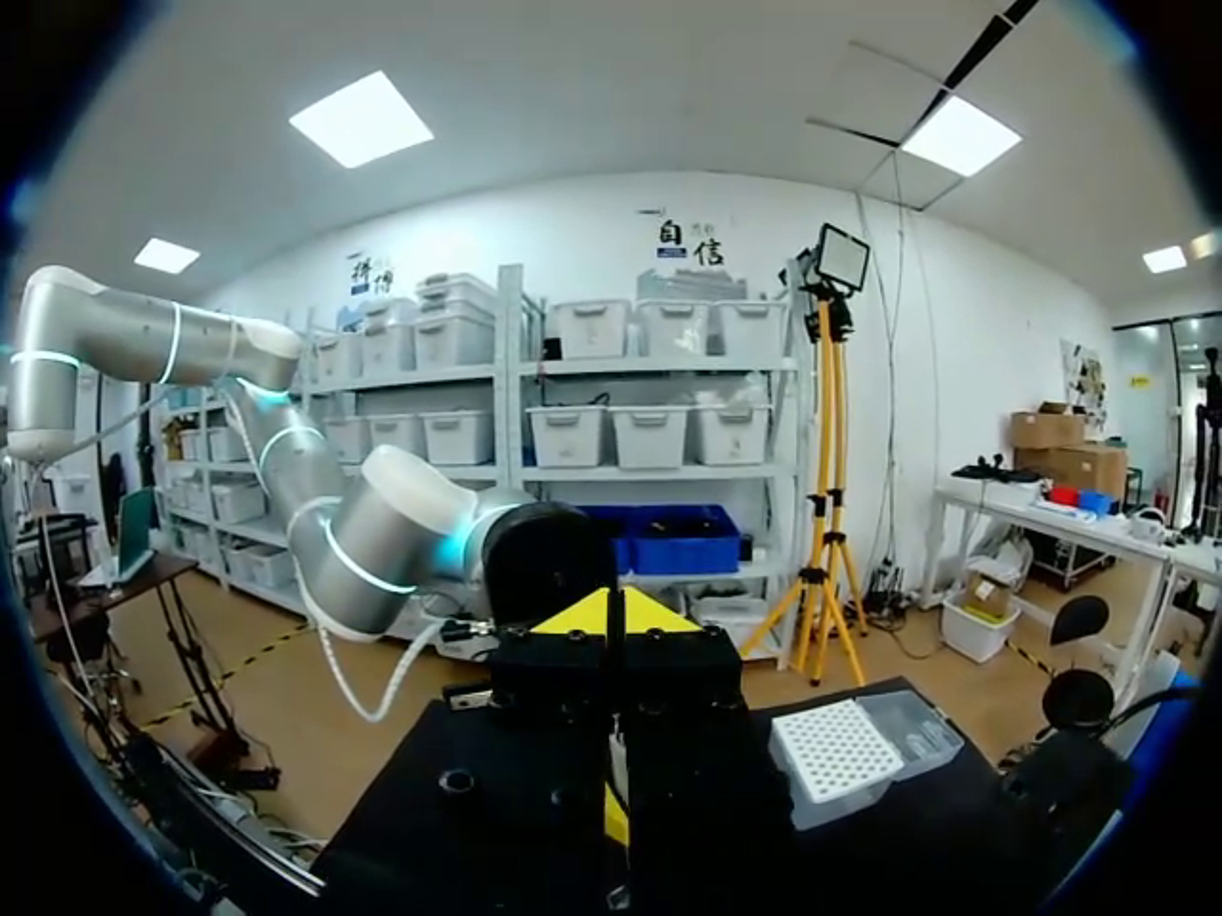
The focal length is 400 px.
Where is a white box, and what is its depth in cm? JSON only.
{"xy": [566, 434], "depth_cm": 149.9}
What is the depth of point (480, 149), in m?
1.667
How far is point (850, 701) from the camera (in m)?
0.331
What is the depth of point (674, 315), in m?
1.524
